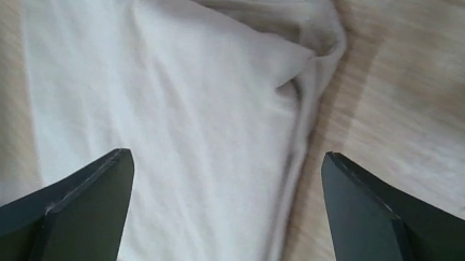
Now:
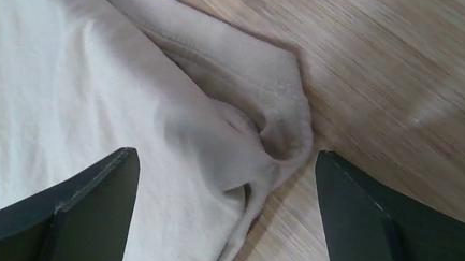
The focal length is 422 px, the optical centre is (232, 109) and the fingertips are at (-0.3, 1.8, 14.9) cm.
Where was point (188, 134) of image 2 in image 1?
[239, 60]
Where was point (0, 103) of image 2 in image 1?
[74, 103]
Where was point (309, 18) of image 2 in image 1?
out of view
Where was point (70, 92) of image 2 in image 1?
[130, 65]
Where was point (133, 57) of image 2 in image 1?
[179, 12]
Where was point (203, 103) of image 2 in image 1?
[245, 30]
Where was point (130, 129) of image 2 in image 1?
[188, 75]
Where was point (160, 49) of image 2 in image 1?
[200, 4]
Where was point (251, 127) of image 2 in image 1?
[290, 41]
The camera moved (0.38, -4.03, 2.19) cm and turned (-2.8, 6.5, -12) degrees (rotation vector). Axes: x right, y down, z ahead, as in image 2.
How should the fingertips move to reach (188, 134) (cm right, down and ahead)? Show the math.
Same point in image 1: (239, 60)
Lens distortion: small
Without the rotation = (239, 60) rotated by (2.8, -6.5, 12) degrees = (204, 36)
Disparity in y = 36 - 134 = -98 px
Pixels from centre = 36 - 109 = -73 px
Depth = (focal length * move down - pixels from centre * move ahead) / disparity = (422 * (-4.03) - (-73) * 2.19) / (-98) = (-1700.66 - (-159.87)) / (-98) = -1540.79 / (-98) = 15.7 cm
Right of the camera = (x - centre x) * depth / focal length = (188 - 232) * 15.7 / 422 = -1.6 cm
Down from the camera = (y - centre y) * depth / focal length = (134 - 109) * 15.7 / 422 = 0.9 cm
From the fingertips = (right, down, depth) - fingertips = (-1.6, 0.9, 15.7) - (-0.3, 1.8, 14.9) = (-1.3, -0.9, 0.8) cm
Between the fingers? maybe
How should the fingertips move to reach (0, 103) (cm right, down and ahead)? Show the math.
Same point in image 1: (74, 103)
Lens distortion: small
Without the rotation = (74, 103) rotated by (2.8, -6.5, 12) degrees = (24, 42)
Disparity in y = 42 - 103 = -61 px
Pixels from centre = 42 - 109 = -67 px
Depth = (focal length * move down - pixels from centre * move ahead) / disparity = (422 * (-4.03) - (-67) * 2.19) / (-61) = (-1700.66 - (-146.73)) / (-61) = -1553.93 / (-61) = 25.5 cm
Right of the camera = (x - centre x) * depth / focal length = (0 - 232) * 25.5 / 422 = -14.0 cm
Down from the camera = (y - centre y) * depth / focal length = (103 - 109) * 25.5 / 422 = -0.4 cm
From the fingertips = (right, down, depth) - fingertips = (-14.0, -0.4, 25.5) - (-0.3, 1.8, 14.9) = (-13.7, -2.2, 10.6) cm
Between the fingers? no
